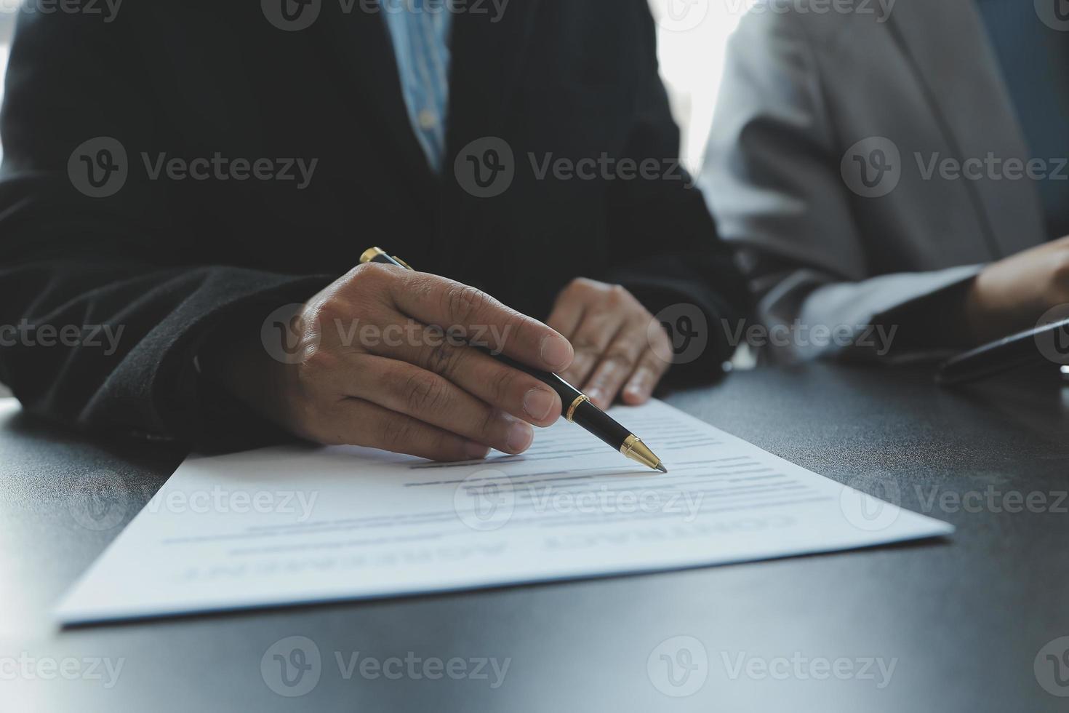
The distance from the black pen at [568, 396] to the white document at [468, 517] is 70 millimeters.
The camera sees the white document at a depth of 262 millimeters.
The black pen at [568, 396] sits 319 millimeters from the camera.
